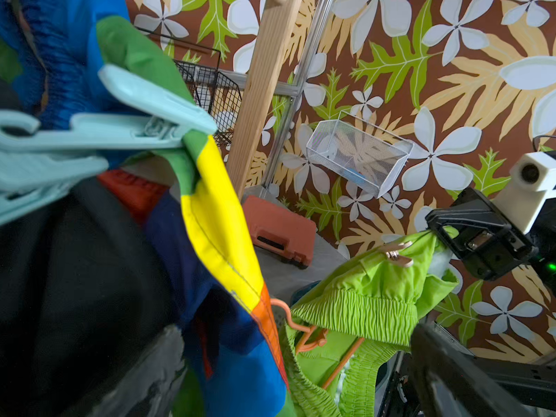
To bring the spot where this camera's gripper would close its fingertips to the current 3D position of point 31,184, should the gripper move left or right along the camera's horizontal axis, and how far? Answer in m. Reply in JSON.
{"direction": "left", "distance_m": 0.083}

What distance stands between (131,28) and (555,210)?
0.45 m

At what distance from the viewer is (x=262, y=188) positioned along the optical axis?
104.6cm

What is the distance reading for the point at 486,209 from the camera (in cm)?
27.1

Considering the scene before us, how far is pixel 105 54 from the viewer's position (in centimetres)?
11.8

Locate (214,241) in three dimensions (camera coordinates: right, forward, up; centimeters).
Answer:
(-2.8, 10.6, -1.4)

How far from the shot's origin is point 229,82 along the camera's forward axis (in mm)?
629

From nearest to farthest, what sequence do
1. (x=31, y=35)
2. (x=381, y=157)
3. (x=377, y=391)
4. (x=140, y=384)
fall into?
1. (x=140, y=384)
2. (x=31, y=35)
3. (x=377, y=391)
4. (x=381, y=157)

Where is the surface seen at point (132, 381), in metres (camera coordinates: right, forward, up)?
(-0.042, 0.071, -0.047)

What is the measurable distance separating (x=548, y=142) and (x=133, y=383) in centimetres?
78.0

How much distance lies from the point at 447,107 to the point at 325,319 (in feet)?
1.98

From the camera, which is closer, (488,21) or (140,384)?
(140,384)

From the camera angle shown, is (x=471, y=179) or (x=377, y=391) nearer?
(x=377, y=391)

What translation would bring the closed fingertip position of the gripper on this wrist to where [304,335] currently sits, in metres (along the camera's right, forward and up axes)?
(0.034, 0.252, -0.127)

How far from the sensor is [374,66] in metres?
0.67

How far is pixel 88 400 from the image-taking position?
65 millimetres

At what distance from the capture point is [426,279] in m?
0.31

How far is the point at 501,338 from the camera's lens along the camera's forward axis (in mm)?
631

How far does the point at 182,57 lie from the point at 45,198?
1.801 feet

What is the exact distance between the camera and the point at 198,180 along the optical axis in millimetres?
109

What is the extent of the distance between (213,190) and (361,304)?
0.941 feet

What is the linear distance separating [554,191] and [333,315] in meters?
0.28

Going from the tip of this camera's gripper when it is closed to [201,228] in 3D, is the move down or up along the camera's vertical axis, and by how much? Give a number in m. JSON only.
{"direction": "up", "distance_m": 0.041}

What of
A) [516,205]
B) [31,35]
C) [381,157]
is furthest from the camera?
[381,157]

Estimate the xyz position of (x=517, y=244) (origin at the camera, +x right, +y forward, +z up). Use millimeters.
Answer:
(276, 250, -39)

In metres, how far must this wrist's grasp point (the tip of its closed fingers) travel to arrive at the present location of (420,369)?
0.05
